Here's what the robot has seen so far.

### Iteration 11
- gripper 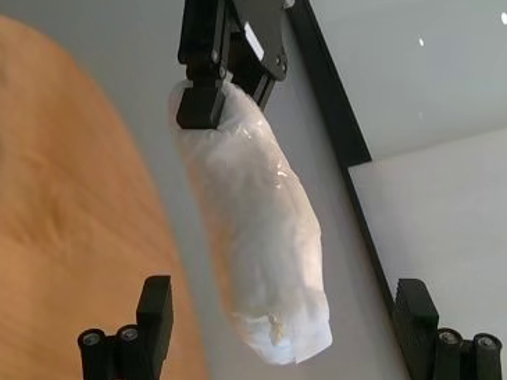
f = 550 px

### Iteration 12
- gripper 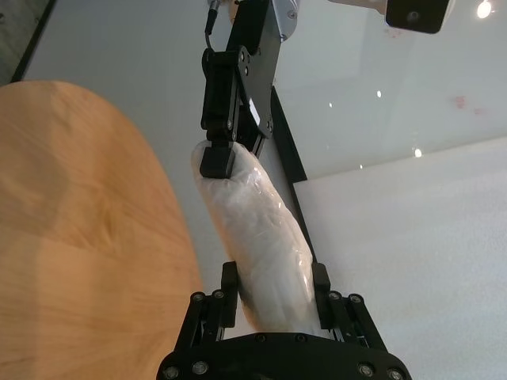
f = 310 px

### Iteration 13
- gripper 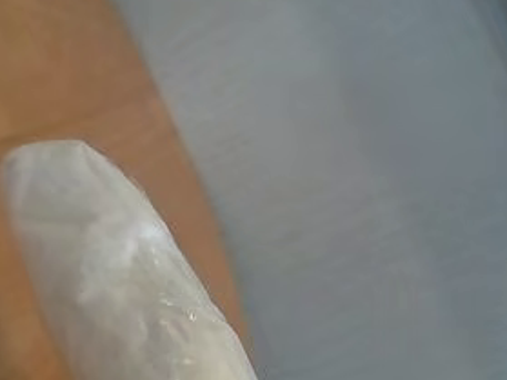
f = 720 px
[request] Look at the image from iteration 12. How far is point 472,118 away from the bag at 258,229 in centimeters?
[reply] 97.6
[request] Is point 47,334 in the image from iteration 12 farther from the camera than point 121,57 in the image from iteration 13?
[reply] no
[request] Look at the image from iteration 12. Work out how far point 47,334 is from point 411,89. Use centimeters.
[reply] 108.4
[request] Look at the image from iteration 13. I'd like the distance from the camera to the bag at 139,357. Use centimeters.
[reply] 16.0
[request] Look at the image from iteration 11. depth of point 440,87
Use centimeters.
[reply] 94.0
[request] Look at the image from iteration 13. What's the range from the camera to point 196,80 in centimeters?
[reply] 53.5
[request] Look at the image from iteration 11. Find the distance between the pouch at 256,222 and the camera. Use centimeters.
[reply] 21.2
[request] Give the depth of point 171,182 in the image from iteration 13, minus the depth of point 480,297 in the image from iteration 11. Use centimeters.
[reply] -22.4
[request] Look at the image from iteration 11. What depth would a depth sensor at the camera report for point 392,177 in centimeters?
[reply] 82.5
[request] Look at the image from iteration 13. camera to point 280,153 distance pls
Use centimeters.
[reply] 51.7
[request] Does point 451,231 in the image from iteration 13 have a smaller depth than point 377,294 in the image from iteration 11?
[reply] yes
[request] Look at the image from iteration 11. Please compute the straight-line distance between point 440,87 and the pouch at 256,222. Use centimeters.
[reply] 82.0
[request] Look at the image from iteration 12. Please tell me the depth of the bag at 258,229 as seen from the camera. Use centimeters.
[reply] 16.5
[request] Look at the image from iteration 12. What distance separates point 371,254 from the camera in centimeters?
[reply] 67.4
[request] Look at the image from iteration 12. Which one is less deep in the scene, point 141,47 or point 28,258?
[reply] point 28,258
